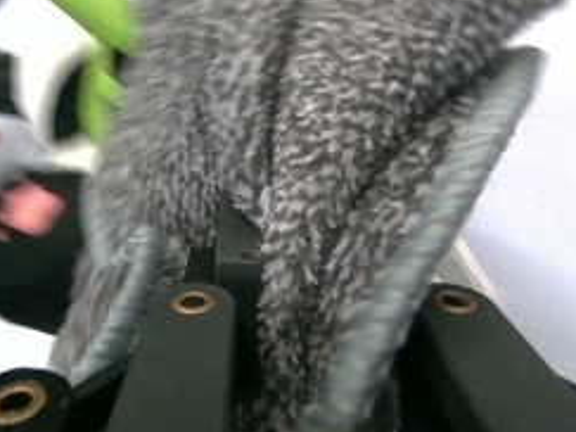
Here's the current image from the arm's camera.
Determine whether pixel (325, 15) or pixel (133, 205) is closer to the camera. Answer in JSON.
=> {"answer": "pixel (325, 15)"}
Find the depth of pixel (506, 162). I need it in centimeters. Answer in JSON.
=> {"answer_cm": 23.6}
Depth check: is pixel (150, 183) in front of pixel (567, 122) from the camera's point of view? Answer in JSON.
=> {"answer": true}
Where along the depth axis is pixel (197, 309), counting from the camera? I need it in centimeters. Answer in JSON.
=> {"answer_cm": 7.3}
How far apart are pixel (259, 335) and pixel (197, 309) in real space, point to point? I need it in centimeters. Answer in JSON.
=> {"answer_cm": 1.2}
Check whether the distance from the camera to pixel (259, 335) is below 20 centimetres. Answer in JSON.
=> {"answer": true}
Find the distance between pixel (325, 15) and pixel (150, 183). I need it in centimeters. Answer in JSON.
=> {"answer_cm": 4.9}
